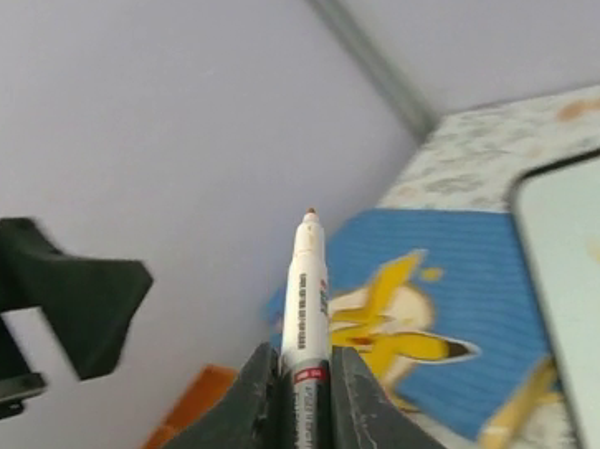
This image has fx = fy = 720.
the depth at point (x=587, y=189)? No need to be exact. Around 38 centimeters.
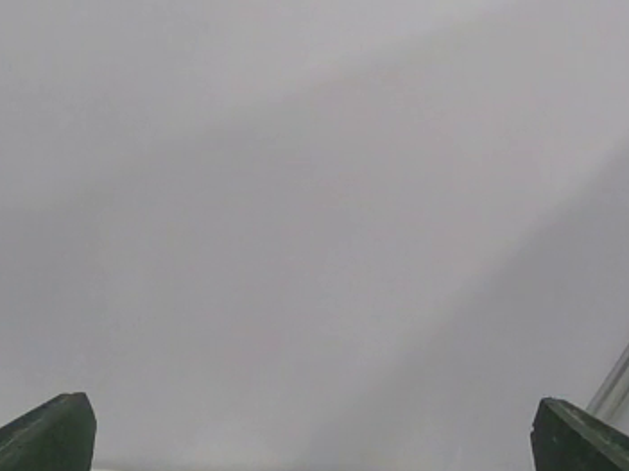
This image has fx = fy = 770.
the depth at point (x=549, y=122)? No need to be exact. Around 82 centimeters.
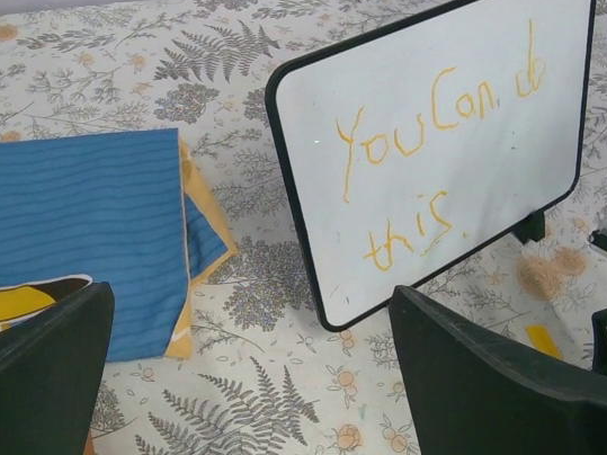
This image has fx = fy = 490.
the depth at point (x=301, y=100)? No need to be exact. Around 30 centimeters.
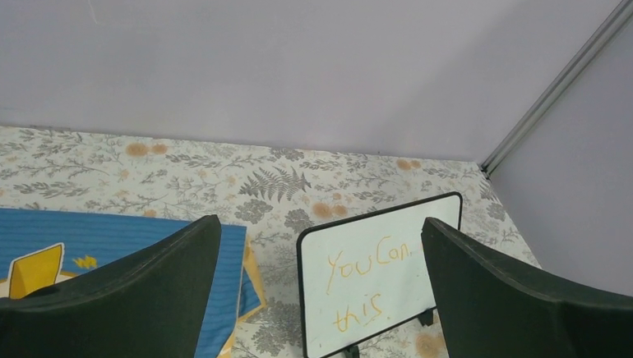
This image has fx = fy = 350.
the depth at point (x=245, y=122)? No need to be exact. Around 76 centimeters.
